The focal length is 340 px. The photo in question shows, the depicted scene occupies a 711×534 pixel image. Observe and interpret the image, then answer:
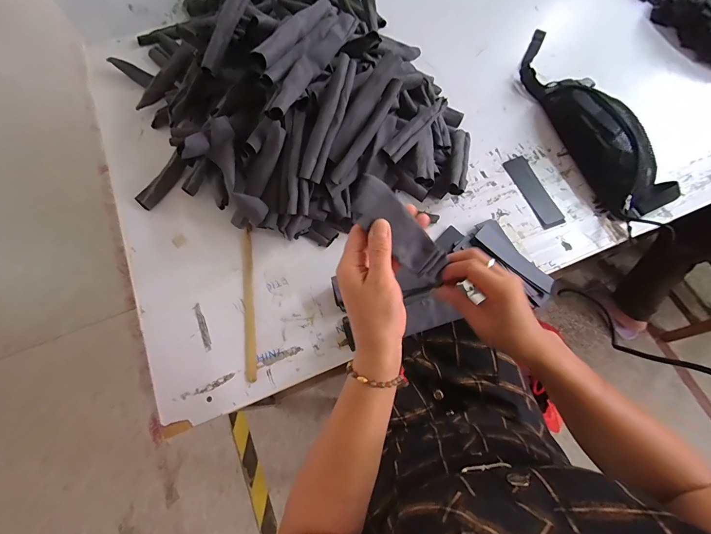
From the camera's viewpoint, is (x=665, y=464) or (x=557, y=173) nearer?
(x=665, y=464)

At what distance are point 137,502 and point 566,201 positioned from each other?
1497 millimetres

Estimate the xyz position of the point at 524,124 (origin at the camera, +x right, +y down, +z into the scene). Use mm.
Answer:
(359, -304, 724)

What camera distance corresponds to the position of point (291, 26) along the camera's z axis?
0.502 metres

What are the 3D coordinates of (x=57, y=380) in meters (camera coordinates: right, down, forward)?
(-1.087, 0.412, 1.217)

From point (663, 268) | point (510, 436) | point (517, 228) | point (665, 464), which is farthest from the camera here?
point (663, 268)

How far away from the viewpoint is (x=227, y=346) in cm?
53.1

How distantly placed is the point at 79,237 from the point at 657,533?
1597mm

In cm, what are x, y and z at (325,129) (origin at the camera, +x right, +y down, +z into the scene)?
(-4.6, -20.9, 50.9)

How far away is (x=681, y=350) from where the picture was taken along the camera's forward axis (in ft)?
4.894

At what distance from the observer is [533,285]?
1.885ft

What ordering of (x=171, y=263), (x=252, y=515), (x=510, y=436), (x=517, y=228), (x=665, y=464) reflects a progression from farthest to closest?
1. (x=252, y=515)
2. (x=517, y=228)
3. (x=171, y=263)
4. (x=510, y=436)
5. (x=665, y=464)

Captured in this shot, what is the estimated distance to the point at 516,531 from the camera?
9.34 inches

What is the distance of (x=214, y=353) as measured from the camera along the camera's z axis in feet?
1.729

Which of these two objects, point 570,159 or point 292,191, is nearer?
point 292,191

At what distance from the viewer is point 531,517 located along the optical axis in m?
0.251

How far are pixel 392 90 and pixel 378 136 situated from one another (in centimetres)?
7.1

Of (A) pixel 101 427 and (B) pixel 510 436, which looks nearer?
(B) pixel 510 436

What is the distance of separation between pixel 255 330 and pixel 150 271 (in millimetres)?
211

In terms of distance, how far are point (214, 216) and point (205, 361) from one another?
10.01 inches

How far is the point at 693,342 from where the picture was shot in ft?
4.867

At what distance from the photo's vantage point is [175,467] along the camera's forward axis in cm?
113.0

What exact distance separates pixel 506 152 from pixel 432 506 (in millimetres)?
651
